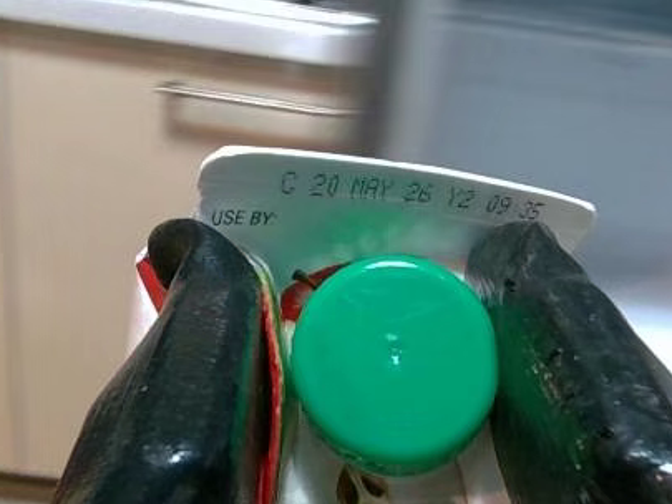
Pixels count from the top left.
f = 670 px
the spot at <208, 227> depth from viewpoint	9 cm
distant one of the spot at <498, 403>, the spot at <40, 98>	the spot at <40, 98>
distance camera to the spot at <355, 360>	8 cm
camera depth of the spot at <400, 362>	8 cm
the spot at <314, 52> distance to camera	70 cm
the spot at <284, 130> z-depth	74 cm
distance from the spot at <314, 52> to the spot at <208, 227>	64 cm
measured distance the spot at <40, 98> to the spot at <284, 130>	28 cm
